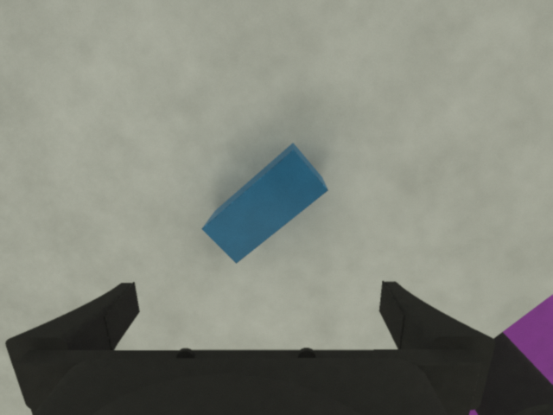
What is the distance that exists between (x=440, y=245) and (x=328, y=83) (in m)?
0.18

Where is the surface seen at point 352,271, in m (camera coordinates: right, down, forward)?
(0.074, 0.062, 0.297)

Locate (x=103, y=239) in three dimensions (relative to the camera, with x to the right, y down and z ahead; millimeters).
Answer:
(-167, 31, 298)

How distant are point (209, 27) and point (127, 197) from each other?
0.16 metres

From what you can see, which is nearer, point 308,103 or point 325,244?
point 308,103

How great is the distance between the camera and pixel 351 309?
310 mm

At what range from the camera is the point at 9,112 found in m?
0.27

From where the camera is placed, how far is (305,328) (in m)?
0.32

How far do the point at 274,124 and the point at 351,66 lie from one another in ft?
0.25

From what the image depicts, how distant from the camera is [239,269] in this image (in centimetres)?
30.2

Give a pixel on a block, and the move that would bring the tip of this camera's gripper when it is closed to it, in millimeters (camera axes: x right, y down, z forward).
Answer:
(265, 204), offset (0, -42, 96)

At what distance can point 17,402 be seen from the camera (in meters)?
0.37

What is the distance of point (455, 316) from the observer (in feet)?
1.01

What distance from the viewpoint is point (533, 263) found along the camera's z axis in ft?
0.94

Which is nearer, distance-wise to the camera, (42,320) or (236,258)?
(236,258)

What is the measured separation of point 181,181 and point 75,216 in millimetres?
110

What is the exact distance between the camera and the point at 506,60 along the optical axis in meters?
0.24

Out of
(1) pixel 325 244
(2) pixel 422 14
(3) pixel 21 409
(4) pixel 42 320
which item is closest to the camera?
(2) pixel 422 14
